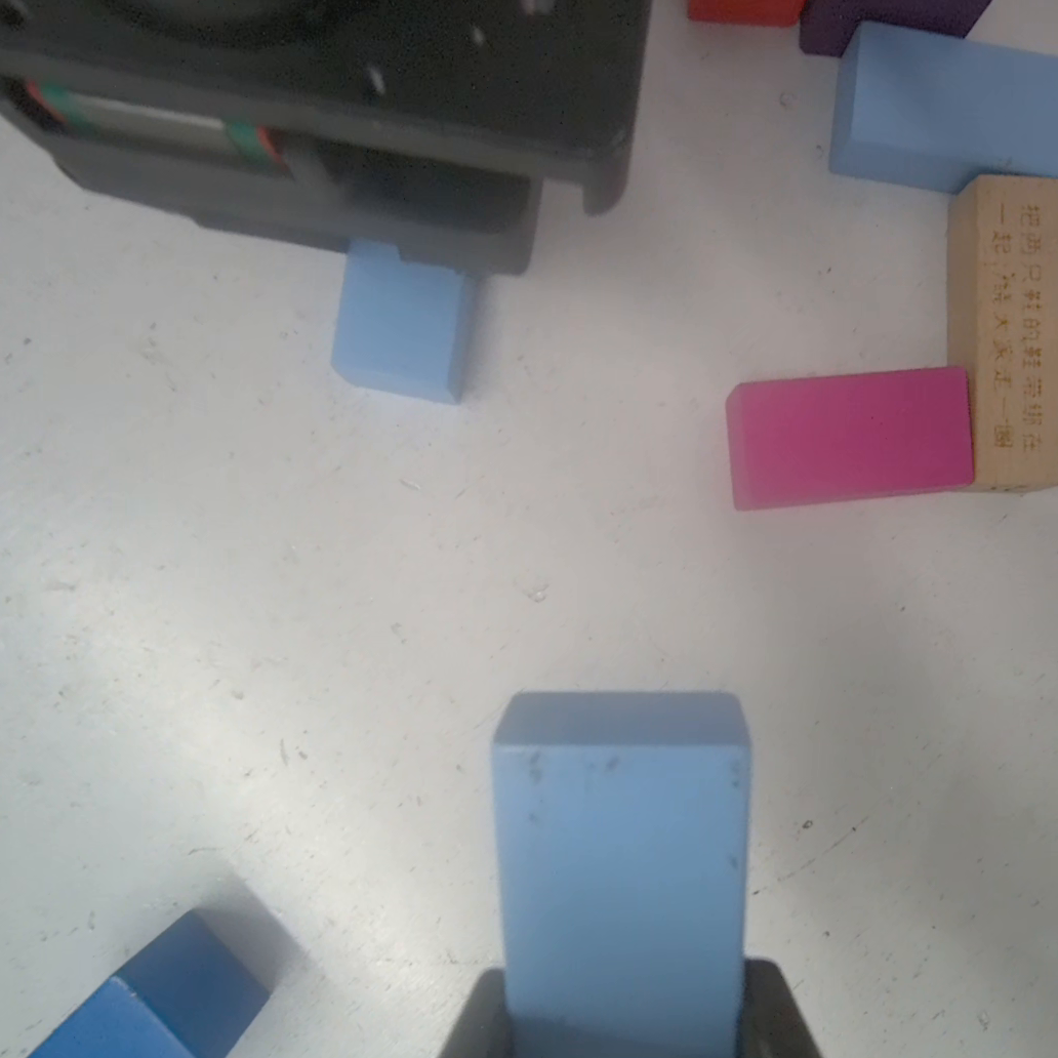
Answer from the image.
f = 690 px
The wooden block near (1005,279) is how far from the magenta block near (851,438)? No need to be exact.
I get 6 cm.
Longest side of the magenta block near (851,438) — how long? No need to be exact.
Probably 6 cm.
